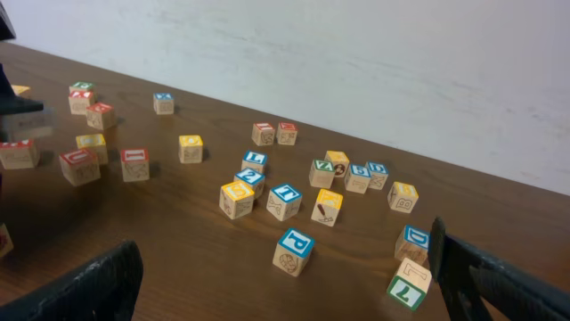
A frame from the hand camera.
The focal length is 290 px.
Query: Is the gripper's horizontal pixel coordinate larger or smaller than the green-edged block located at (403,291)'s, when x is measured from the right edge of the camera image?
Result: larger
Query: If the gripper must move away from the green-edged block located at (403,291), should it shift right or left in this view?
Result: left
